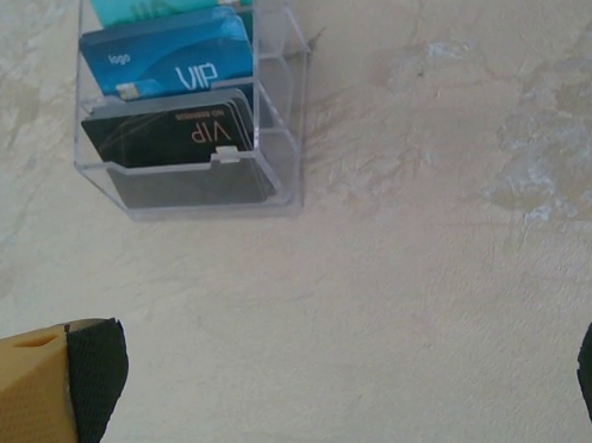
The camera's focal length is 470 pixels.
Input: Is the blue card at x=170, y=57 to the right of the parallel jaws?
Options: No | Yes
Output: No
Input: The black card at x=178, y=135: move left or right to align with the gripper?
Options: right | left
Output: right
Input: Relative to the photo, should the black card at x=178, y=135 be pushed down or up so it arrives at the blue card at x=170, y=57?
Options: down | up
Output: up
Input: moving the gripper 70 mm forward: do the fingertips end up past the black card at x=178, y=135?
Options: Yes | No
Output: No
